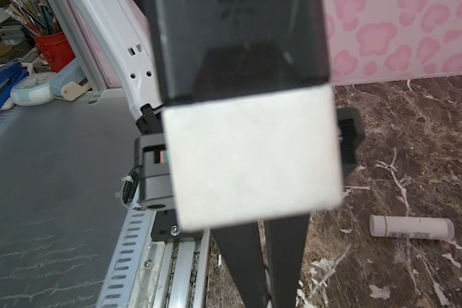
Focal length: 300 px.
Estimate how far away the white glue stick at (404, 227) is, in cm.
36.4
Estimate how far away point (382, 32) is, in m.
0.667
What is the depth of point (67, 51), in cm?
68.9
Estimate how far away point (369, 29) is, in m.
0.662
